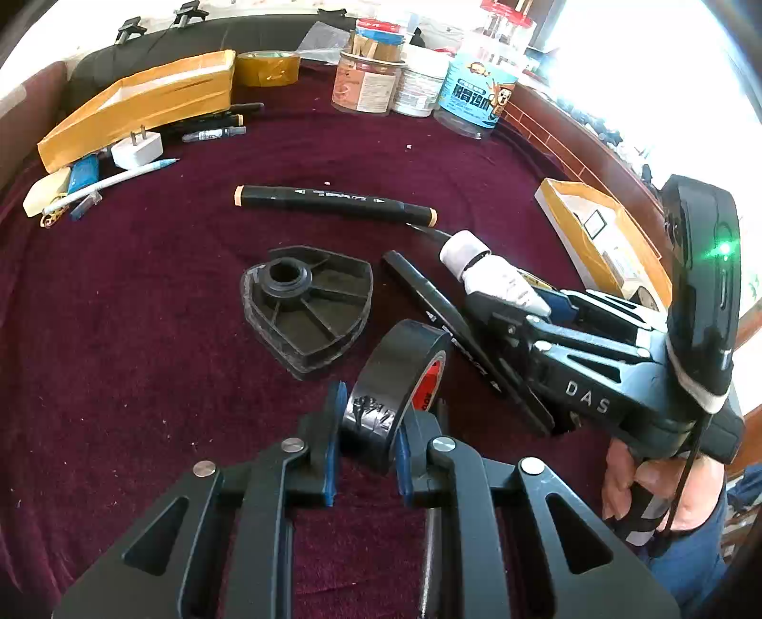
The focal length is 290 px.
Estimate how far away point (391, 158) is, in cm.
26.1
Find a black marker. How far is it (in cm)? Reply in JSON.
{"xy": [334, 203], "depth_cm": 18.8}
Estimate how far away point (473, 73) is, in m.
0.278
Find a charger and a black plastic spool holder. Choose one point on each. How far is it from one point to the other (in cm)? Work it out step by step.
Charger: pixel (138, 150), depth ≈ 16.8 cm
Black plastic spool holder: pixel (307, 305), depth ≈ 13.2 cm
Offset across the image ≈ 22.1 cm
Depth offset = 16.8 - 13.2 = 3.6 cm
Straight-line distance = √(offset across the image² + depth offset²) = √(22.1² + 3.6²) = 22.4 cm
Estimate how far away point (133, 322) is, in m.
0.125
